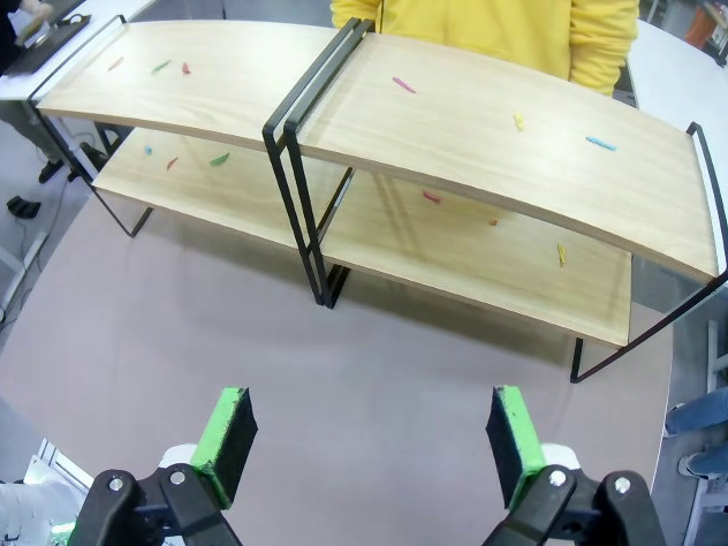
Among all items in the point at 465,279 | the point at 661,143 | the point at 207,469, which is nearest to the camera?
the point at 207,469

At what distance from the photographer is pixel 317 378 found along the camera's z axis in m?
0.585

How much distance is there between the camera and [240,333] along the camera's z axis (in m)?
0.618

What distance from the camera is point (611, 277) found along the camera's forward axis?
46.8 cm

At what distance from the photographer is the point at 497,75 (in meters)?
0.377

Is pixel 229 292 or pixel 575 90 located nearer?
pixel 575 90

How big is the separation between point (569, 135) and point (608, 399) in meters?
0.426

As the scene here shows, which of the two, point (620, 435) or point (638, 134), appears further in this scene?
point (620, 435)

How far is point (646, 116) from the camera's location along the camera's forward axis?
0.357 m

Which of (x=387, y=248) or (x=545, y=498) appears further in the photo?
(x=387, y=248)

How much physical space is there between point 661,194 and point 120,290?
0.800 meters

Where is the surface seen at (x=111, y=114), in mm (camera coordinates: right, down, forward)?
(-280, -177, 378)

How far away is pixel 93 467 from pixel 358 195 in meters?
0.594

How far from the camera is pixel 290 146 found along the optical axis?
0.336m

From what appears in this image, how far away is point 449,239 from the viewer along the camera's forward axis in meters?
0.497

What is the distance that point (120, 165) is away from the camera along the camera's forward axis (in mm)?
583

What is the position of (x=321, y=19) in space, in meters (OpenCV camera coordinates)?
(-0.302, -1.832, 2.601)

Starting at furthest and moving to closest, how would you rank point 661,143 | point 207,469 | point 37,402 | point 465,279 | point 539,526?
point 37,402
point 465,279
point 661,143
point 207,469
point 539,526

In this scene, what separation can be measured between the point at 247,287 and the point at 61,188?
206.6cm

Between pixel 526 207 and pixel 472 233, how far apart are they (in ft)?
0.637

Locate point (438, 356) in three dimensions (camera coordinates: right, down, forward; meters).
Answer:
(0.109, 0.122, 0.593)

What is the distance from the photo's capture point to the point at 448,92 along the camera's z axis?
362 mm

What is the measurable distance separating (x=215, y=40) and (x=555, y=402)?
674 millimetres
